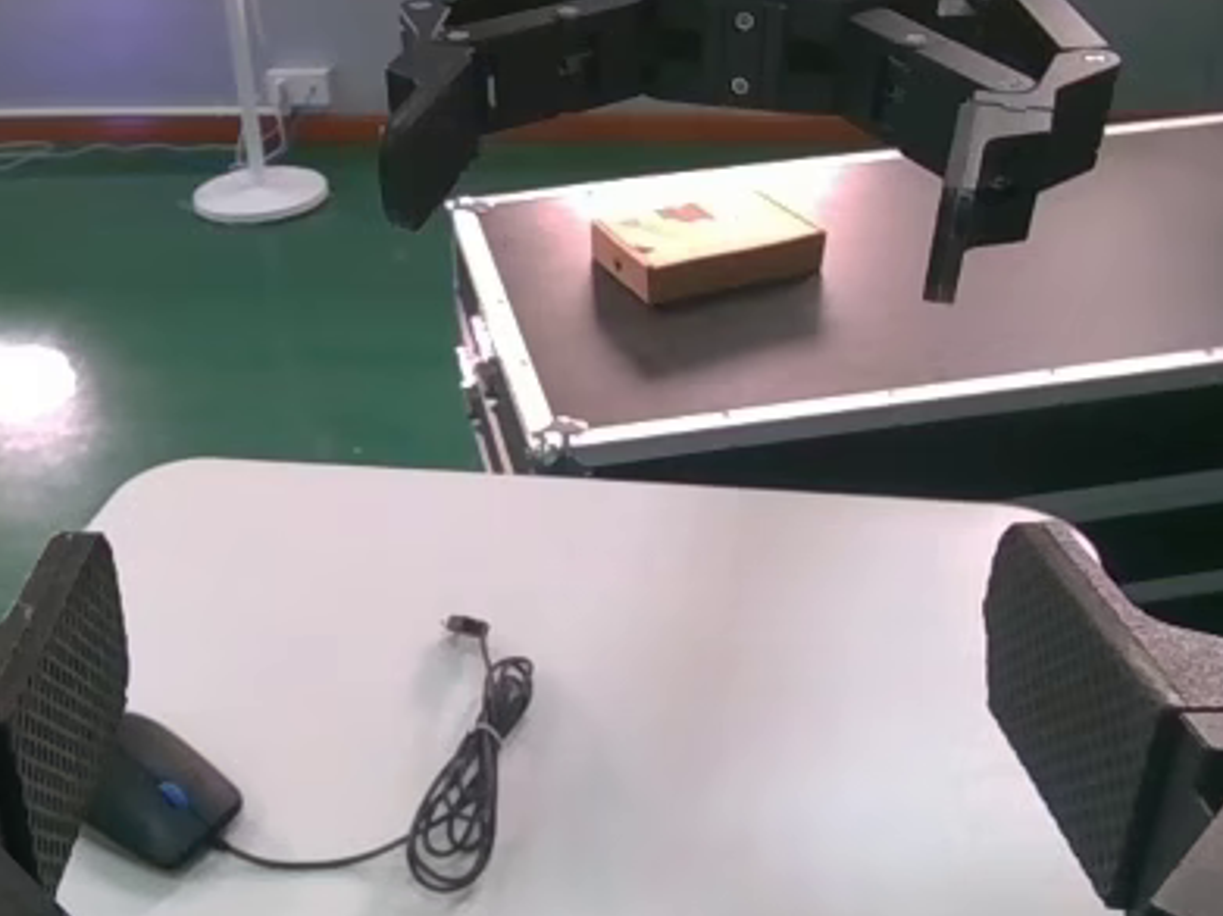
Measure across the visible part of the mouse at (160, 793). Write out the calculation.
Physical span ≈ 5.7 cm
Opposite edges: (123, 851), (192, 747)
Apparent span = √((192 − 123)² + (851 − 747)²) = 125 px
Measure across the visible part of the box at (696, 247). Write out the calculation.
Physical span ≈ 28.8 cm
Opposite edges: (603, 265), (818, 225)
Apparent span = √((818 − 603)² + (265 − 225)²) = 219 px
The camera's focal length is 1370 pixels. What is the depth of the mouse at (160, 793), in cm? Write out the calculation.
Depth = focal length × physical span ÷ apparent span = 1370 × 5.7 ÷ 125 = 62.5 cm
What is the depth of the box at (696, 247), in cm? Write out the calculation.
Depth = focal length × physical span ÷ apparent span = 1370 × 28.8 ÷ 219 = 180.2 cm
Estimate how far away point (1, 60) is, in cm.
375.9
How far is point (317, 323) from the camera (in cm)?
305.7
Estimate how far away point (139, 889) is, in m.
0.592
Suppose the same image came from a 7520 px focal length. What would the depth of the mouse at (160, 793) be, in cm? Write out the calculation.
Depth = focal length × physical span ÷ apparent span = 7520 × 5.7 ÷ 125 = 342.9 cm
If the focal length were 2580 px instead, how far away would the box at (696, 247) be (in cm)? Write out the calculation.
Depth = focal length × physical span ÷ apparent span = 2580 × 28.8 ÷ 219 = 339.3 cm
